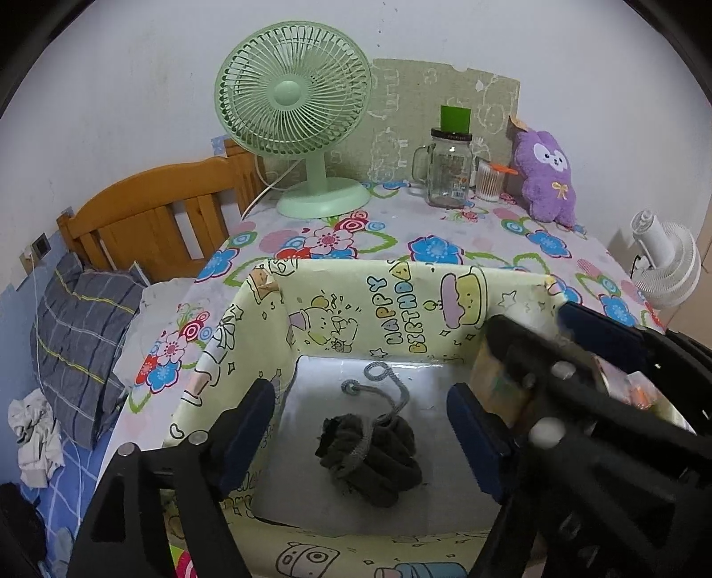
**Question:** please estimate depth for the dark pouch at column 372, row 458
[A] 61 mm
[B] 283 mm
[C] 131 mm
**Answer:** C

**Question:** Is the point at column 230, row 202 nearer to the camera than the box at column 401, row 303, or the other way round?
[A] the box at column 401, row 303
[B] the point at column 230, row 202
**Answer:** A

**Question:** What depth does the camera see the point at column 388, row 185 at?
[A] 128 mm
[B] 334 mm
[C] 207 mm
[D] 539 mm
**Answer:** D

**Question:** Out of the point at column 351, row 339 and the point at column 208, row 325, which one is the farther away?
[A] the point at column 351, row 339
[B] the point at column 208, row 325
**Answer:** B

